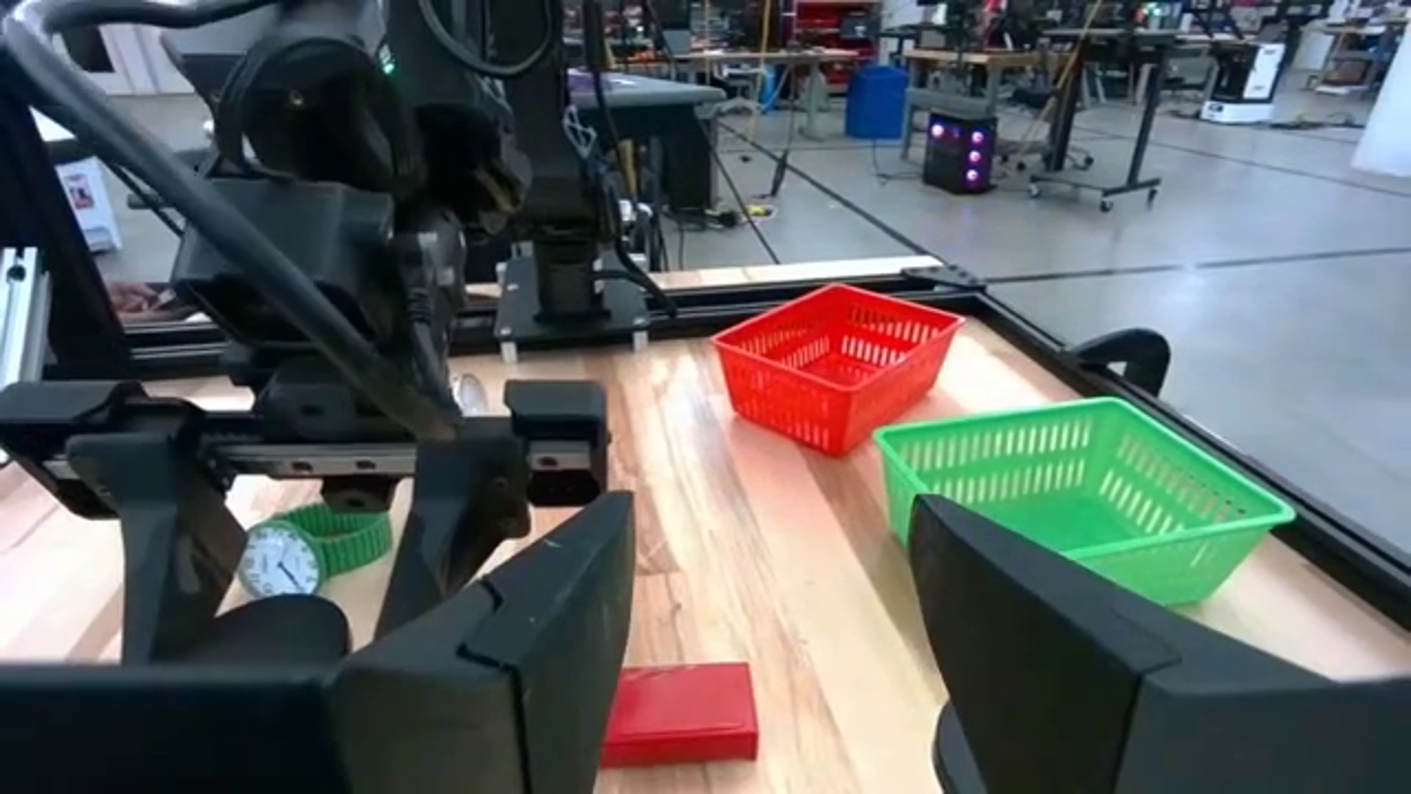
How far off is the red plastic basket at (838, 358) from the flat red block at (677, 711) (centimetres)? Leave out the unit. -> 35.7
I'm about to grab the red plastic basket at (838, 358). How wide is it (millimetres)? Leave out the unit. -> 155
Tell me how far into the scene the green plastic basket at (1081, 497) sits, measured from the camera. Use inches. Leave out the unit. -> 16.0
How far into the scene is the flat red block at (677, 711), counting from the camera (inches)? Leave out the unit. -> 10.7
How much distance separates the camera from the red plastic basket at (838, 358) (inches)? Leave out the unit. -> 22.6
